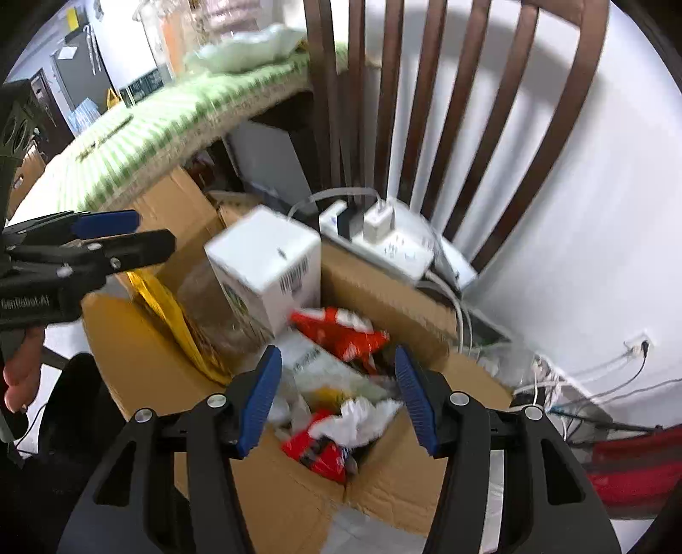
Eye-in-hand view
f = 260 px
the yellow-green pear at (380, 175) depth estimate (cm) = yellow-green pear not visible
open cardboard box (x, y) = (149, 362)
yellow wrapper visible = true
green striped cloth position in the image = (141, 141)
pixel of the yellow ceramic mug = not in frame
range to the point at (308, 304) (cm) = 24.9
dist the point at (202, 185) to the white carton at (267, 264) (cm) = 123.0
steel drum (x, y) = no steel drum in this image
